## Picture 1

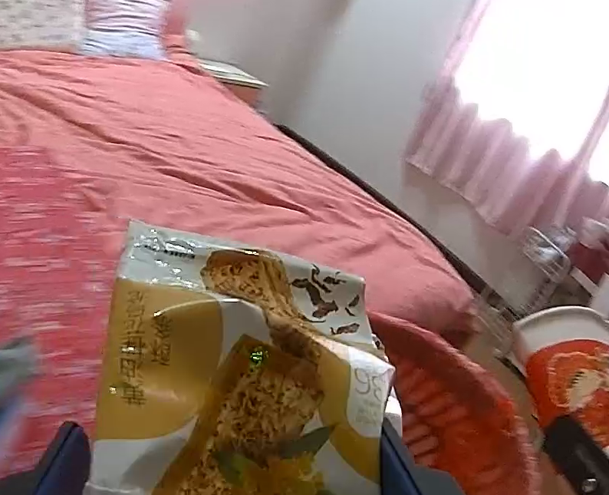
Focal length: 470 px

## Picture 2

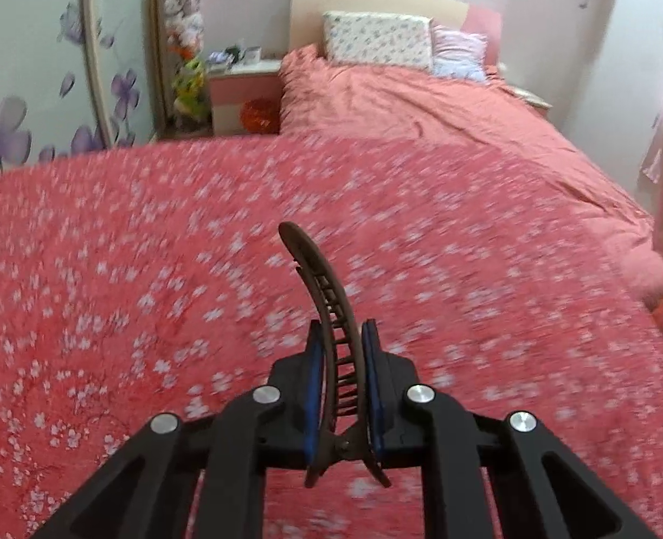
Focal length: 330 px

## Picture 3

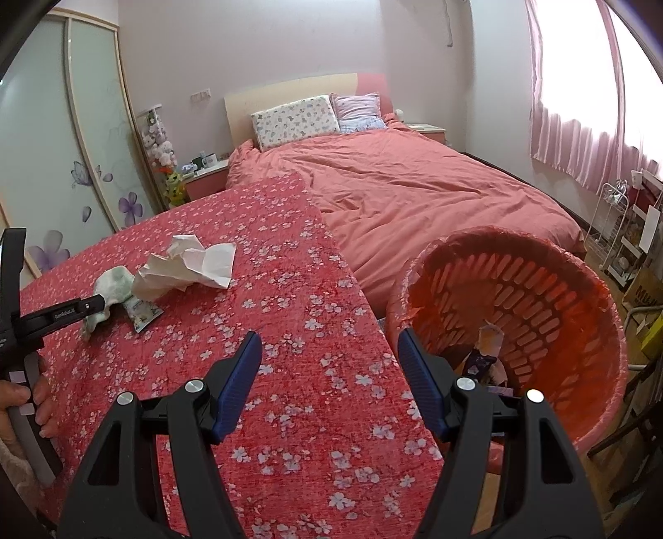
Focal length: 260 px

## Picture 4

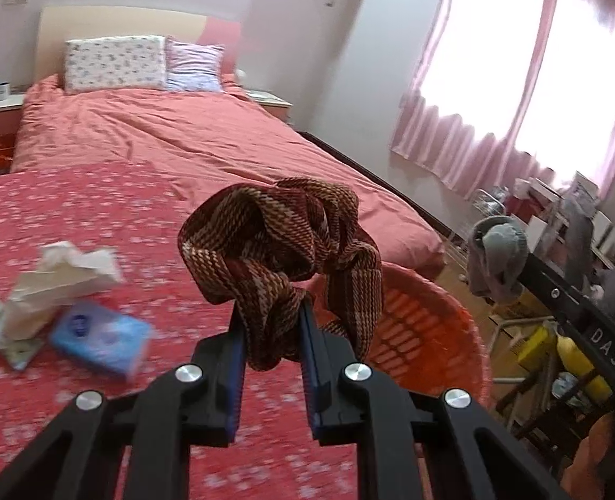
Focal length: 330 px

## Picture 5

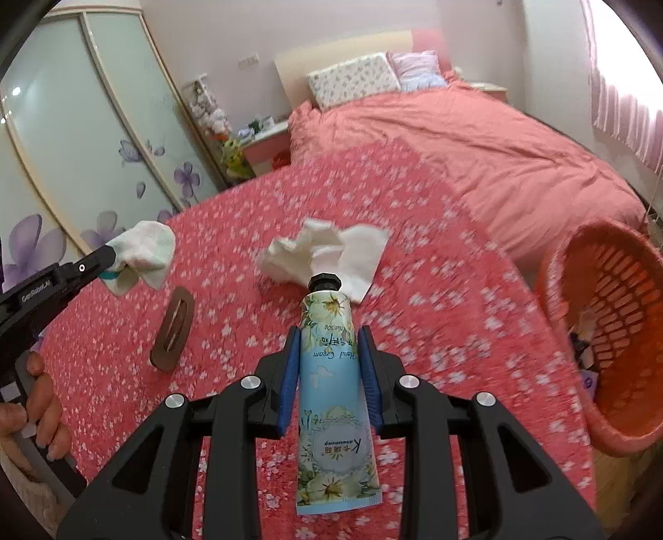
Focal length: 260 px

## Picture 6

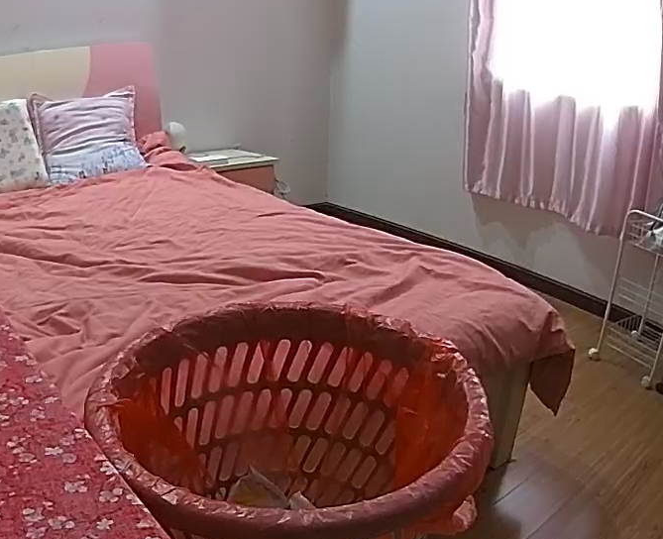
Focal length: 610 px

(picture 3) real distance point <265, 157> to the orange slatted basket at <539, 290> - 1.687 meters
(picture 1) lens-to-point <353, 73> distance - 2.913 meters
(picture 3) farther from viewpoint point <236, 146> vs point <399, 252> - Point <236, 146>
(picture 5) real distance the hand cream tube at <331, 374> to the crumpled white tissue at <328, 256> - 0.122 meters
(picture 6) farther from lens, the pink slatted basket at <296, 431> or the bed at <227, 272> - The bed
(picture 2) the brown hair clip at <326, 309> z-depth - 0.113 meters
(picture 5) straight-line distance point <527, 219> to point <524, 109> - 2.712 meters
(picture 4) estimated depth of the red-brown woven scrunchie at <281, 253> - 0.109 meters
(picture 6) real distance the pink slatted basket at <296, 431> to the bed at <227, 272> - 0.782 meters
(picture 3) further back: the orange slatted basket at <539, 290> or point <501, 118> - Point <501, 118>
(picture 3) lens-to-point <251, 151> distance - 1.699 meters
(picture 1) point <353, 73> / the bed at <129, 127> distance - 1.990 meters
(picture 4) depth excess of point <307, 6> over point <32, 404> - 2.140 meters
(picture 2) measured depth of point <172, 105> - 1.782 meters
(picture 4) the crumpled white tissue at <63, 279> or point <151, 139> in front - The crumpled white tissue at <63, 279>
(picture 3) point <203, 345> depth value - 0.187 meters
